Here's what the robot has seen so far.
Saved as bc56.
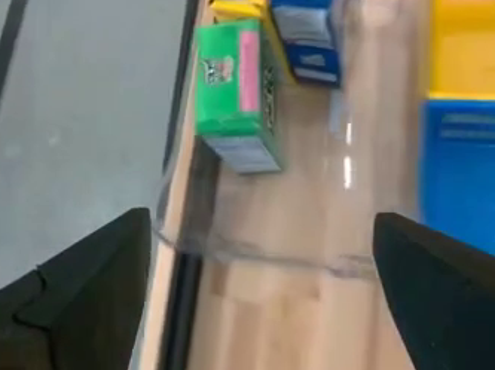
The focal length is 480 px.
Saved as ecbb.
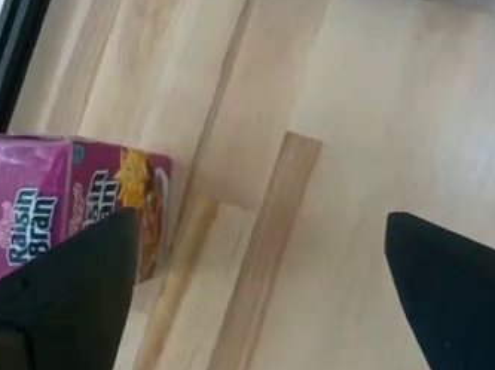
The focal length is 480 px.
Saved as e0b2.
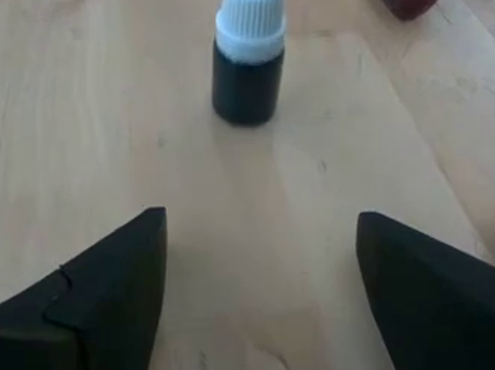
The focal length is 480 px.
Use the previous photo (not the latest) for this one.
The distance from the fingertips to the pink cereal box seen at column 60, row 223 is 10 cm.
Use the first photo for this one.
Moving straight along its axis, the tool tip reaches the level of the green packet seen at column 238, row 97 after 19 cm.
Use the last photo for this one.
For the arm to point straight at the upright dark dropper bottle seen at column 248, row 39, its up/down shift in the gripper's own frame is 4 cm up.
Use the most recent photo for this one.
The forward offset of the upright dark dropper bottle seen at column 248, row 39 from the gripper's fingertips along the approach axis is 2 cm.
